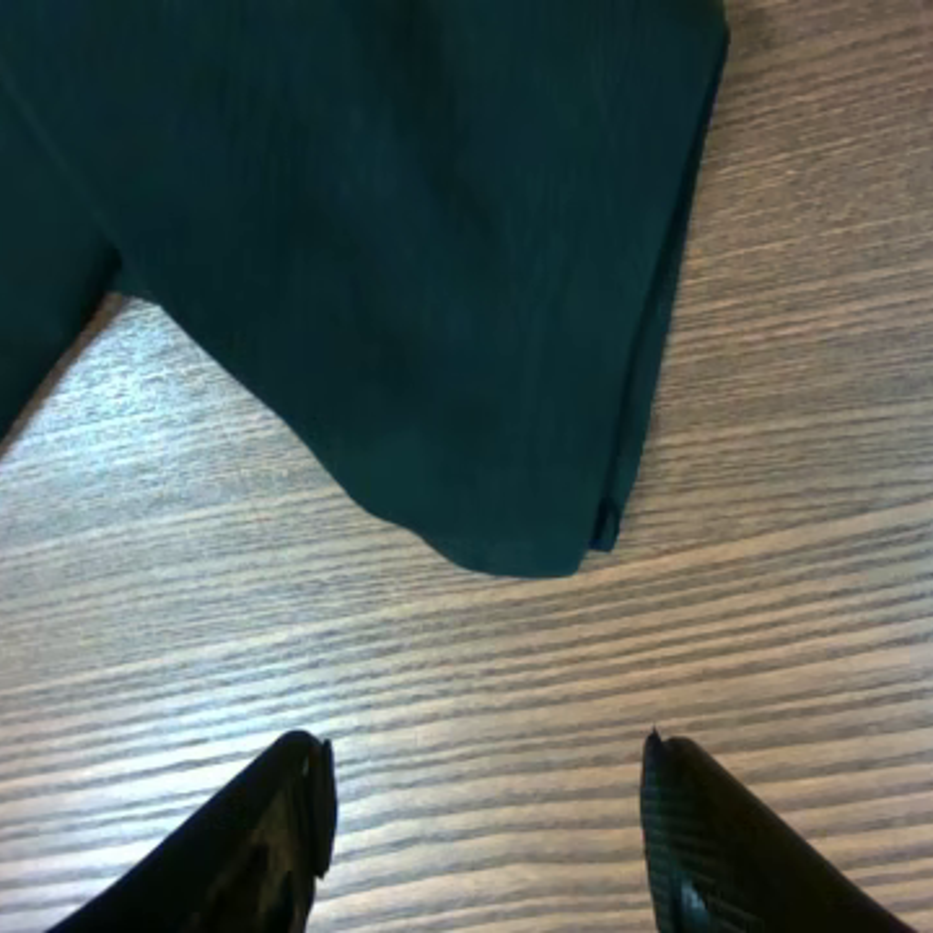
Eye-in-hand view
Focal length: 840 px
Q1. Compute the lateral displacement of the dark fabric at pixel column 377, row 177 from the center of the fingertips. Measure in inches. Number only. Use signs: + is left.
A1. 0.9

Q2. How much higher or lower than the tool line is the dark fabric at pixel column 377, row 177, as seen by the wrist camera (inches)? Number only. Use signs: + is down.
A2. -2.1

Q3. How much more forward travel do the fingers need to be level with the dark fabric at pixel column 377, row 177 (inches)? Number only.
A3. 3.9

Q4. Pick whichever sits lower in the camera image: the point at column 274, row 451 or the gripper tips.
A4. the gripper tips

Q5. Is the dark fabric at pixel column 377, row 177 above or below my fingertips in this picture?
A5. above

